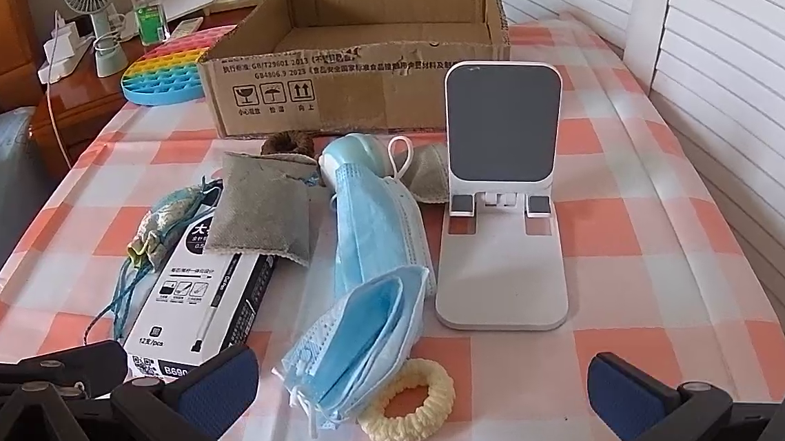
Which way the blue face mask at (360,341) moves to reach the white phone stand at (502,267), left or right in the image: right.
The pale yellow scrunchie is the target; the vertical direction the white phone stand at (502,267) needs to travel in the image is down.
Measured along the camera's axes, the move that sends the pale yellow scrunchie at (413,428) to where the blue face mask at (360,341) is comes to 2.5 centimetres left, 3.7 centimetres up and 1.8 centimetres forward.
